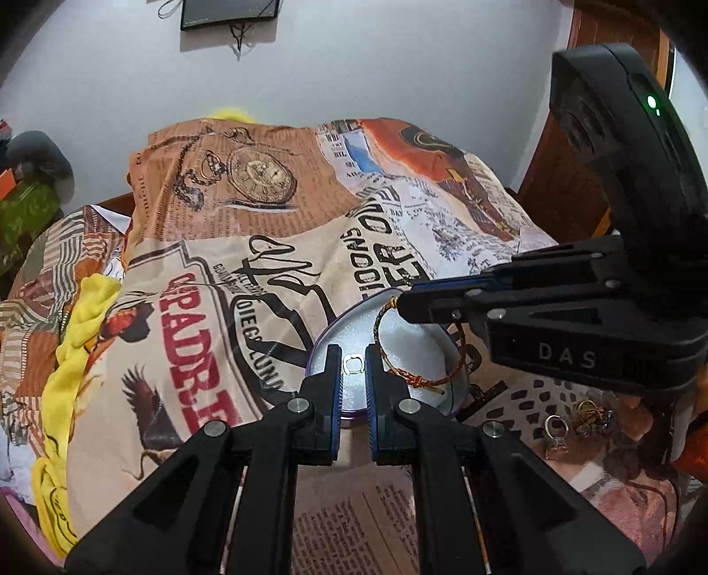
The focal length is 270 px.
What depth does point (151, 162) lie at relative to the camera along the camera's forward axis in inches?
12.24

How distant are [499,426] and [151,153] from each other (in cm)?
51.9

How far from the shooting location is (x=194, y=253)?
31.8 centimetres

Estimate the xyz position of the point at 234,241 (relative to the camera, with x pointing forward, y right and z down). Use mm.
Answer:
(340, -163, -59)

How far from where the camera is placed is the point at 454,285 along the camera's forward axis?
5.06 inches

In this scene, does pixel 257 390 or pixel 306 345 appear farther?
pixel 306 345

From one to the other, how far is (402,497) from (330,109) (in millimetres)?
1389

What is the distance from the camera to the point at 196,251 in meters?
0.320

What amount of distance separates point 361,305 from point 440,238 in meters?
0.155

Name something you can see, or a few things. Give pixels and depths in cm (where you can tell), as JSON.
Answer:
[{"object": "yellow cloth", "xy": [75, 354]}, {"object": "wooden door", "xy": [575, 155]}, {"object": "small silver ring", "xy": [353, 365]}, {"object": "heart-shaped jewelry box", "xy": [412, 336], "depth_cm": 18.0}]

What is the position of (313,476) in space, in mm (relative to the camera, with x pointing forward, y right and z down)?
(134, -25, 116)

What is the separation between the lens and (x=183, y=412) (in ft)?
0.447

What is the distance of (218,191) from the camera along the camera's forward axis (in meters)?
0.348

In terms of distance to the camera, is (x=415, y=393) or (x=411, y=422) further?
(x=415, y=393)

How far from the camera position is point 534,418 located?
0.426 ft

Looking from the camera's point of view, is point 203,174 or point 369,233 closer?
point 369,233

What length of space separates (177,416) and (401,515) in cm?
15.2

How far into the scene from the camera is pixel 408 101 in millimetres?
1186
